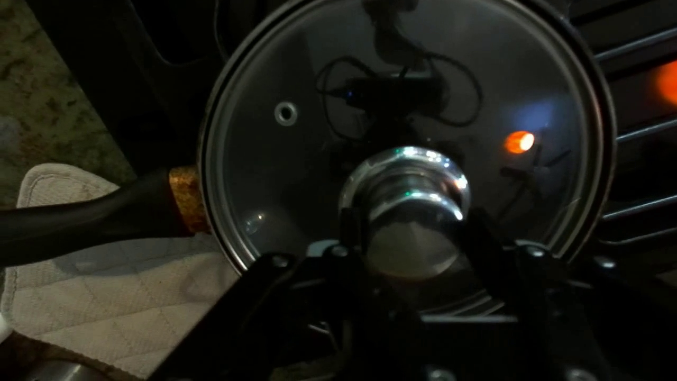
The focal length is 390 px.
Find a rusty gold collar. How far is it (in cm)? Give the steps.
Position in the image: (186, 198)
Edge pixels: (180, 167), (195, 232)
Span in the image = √((195 − 180)² + (232 − 167)²) = 67 px
Actual span ≈ 3.5 cm
Depth = focal length × actual span ÷ span in the image = 390 × 3.5 ÷ 67 = 20.4 cm
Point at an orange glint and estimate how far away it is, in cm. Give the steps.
Position in the image: (520, 142)
Edge pixels: (504, 142), (534, 142)
Span in the image = 534 − 504 = 30 px
Actual span ≈ 1.4 cm
Depth = focal length × actual span ÷ span in the image = 390 × 1.4 ÷ 30 = 18.2 cm
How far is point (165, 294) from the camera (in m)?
0.335
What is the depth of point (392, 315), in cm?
8.8
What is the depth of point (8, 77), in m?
0.272
